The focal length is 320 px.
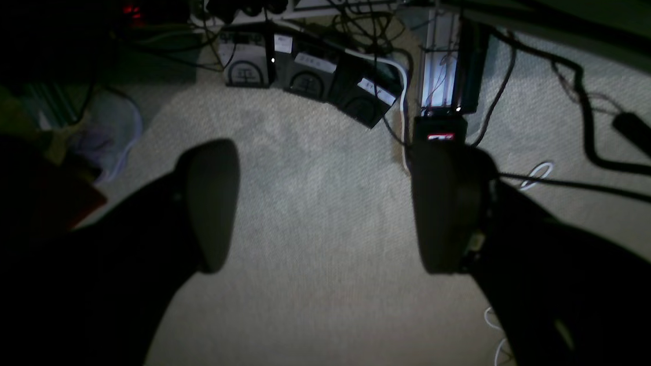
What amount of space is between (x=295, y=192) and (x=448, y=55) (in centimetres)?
50.6

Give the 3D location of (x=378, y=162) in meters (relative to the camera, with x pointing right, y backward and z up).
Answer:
(0.138, -0.814, 0.054)

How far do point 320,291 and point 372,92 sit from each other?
0.70 m

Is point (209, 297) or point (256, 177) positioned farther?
point (209, 297)

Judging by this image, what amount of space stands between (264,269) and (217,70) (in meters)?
0.64

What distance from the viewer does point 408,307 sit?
1096 mm

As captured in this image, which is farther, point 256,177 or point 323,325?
point 323,325

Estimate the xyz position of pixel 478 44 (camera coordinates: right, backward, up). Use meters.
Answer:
(0.301, -0.607, 0.273)

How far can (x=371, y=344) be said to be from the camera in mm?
1224

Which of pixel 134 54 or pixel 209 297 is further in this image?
pixel 209 297

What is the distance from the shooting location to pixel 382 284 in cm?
104.5

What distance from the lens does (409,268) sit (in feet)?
3.29

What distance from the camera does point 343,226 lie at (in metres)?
0.93

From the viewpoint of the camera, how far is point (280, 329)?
47.99 inches

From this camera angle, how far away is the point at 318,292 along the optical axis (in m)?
1.08

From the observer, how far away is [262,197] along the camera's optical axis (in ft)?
2.93

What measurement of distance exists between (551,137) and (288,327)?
1.07m

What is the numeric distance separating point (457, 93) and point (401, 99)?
12.6 centimetres

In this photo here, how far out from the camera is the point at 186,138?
2.678 ft

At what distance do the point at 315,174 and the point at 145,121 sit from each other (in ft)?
1.48

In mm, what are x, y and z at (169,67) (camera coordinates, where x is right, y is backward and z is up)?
(-359, -725, 266)
